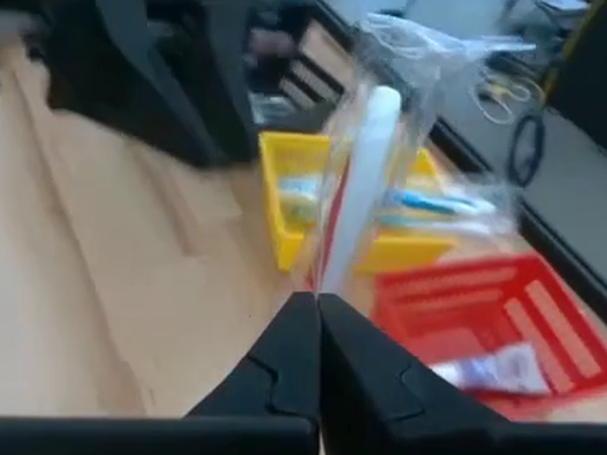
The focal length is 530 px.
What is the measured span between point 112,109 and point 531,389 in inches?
13.80

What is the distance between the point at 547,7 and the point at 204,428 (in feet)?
11.034

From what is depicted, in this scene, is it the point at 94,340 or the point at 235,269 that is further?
the point at 235,269

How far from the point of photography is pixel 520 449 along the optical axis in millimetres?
36

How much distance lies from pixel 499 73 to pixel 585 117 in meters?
0.455

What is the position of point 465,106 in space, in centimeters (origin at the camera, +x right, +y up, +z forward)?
(69.8, 52.7, 231.6)

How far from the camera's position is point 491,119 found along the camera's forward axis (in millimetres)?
2292

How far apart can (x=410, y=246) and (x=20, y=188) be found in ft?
1.002

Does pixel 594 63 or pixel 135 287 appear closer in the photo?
pixel 135 287

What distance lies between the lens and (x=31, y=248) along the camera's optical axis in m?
0.367

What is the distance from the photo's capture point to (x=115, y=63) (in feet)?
0.631

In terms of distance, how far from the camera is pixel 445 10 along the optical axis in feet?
9.677

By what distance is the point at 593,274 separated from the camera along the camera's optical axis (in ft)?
1.593

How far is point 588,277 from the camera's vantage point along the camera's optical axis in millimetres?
481

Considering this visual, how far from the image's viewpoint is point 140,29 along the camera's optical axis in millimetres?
192

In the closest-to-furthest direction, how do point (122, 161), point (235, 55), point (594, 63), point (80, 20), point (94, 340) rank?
point (80, 20), point (235, 55), point (94, 340), point (122, 161), point (594, 63)

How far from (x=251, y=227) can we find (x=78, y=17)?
0.864ft

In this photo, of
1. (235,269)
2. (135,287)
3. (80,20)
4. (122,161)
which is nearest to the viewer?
(80,20)

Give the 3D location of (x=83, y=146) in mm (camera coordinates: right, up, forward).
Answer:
(-191, 70, 444)

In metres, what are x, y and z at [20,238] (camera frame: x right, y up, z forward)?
(-0.206, -0.008, 0.369)

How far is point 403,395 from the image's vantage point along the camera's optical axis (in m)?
0.065

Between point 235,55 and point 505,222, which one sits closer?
point 235,55

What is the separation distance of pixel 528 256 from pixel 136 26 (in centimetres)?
33.6
